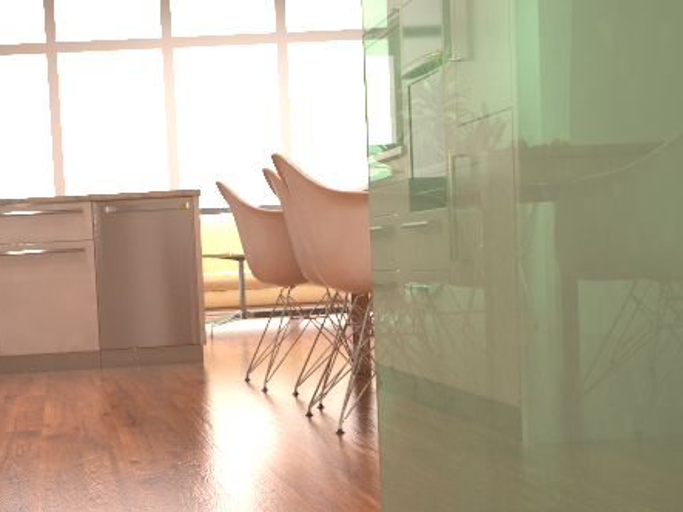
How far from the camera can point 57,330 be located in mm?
6900

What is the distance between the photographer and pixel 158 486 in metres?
3.24

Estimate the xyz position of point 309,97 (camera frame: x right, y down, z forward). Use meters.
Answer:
(-0.30, -1.40, 12.39)

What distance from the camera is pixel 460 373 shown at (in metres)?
1.35

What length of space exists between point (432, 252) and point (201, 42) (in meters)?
11.0

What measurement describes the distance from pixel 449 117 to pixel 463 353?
0.23 metres

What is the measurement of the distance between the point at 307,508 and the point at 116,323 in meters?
4.20

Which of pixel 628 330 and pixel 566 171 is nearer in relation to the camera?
pixel 628 330

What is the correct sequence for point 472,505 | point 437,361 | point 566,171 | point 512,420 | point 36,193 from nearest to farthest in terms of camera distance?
point 566,171
point 512,420
point 472,505
point 437,361
point 36,193

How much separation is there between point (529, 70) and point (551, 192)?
11cm

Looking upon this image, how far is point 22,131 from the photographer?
1186 cm

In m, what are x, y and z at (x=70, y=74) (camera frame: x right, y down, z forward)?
(-2.38, -1.60, 11.95)

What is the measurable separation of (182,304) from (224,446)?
3.19 metres

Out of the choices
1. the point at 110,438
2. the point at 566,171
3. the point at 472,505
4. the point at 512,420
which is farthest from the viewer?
the point at 110,438

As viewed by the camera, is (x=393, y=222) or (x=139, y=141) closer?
(x=393, y=222)

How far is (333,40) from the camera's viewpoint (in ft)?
40.8

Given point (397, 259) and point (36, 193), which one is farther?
point (36, 193)

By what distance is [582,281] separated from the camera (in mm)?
1038

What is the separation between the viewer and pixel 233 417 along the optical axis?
4.60 meters

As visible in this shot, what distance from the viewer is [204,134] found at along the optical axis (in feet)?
40.0

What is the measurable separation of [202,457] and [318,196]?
0.92 meters

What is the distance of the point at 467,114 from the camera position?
1.30 meters

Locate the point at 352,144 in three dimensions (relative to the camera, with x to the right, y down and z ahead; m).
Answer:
(0.08, -0.99, 12.46)
